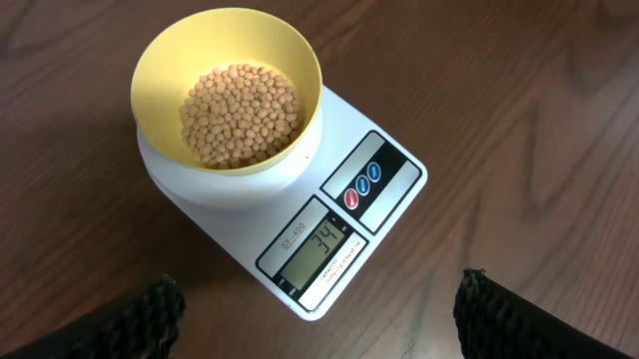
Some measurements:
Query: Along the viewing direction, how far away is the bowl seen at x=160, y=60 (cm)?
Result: 21.6 cm
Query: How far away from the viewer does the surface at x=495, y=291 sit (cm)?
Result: 8.5 cm
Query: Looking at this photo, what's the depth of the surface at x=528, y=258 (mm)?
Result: 262 mm
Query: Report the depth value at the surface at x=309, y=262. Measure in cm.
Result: 23.6 cm
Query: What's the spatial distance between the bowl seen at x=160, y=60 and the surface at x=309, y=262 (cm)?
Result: 17.3 cm
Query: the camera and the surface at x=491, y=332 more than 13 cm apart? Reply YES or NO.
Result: NO
